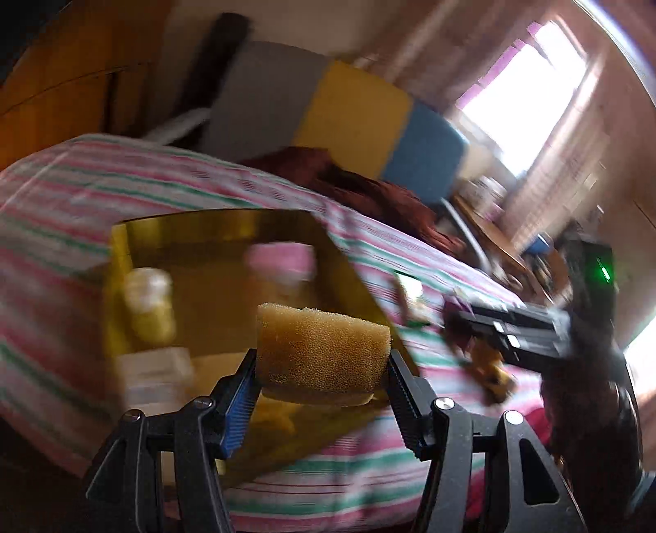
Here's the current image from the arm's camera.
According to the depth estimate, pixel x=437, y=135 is 0.893 meters from the camera.
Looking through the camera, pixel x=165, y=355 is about 0.152 meters away.
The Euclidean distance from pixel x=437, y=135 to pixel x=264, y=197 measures 0.927 meters.
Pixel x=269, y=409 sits 0.197 meters from the camera.
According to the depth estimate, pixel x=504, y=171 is 1.237 meters from the camera.
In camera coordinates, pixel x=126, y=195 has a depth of 0.300 meters.
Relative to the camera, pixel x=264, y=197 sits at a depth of 0.427 meters.
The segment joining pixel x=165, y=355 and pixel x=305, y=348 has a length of 0.120 meters.
